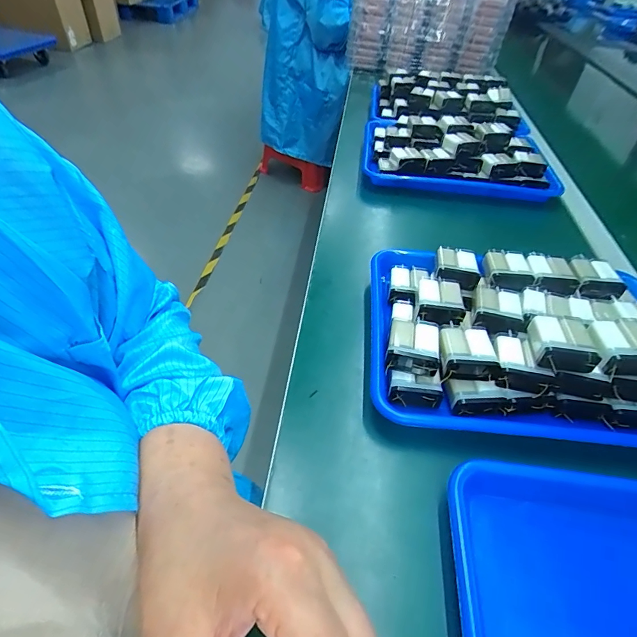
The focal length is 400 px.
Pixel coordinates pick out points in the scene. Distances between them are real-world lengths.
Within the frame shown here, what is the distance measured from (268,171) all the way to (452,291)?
2281 millimetres

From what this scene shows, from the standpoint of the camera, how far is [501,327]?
410 millimetres

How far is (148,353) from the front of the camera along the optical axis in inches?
11.59

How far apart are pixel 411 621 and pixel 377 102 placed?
1.052 m

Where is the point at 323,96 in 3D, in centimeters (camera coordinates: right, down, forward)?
(2.7, -110.3, 198.9)

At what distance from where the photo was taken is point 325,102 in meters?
2.006

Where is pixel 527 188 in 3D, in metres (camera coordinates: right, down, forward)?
(0.349, -0.216, 0.667)

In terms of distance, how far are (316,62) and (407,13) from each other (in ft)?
3.120

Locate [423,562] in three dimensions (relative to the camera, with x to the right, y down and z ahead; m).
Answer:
(0.077, 0.180, 0.294)

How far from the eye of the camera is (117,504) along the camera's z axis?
0.188 m

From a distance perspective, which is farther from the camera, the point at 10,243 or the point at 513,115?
the point at 513,115

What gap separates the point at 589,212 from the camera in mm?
741

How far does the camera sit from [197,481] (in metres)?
0.207

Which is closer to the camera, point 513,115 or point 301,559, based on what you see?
point 301,559

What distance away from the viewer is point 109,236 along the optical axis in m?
0.282

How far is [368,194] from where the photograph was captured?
0.681 meters

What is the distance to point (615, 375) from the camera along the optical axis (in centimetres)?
35.8

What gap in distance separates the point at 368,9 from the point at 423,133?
0.722 meters

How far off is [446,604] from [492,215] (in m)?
0.578

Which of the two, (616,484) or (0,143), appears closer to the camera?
(0,143)

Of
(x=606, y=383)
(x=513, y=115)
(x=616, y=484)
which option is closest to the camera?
(x=616, y=484)

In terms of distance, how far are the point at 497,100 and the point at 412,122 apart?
266mm

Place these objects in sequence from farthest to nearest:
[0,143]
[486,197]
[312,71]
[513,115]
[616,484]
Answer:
[312,71], [513,115], [486,197], [616,484], [0,143]
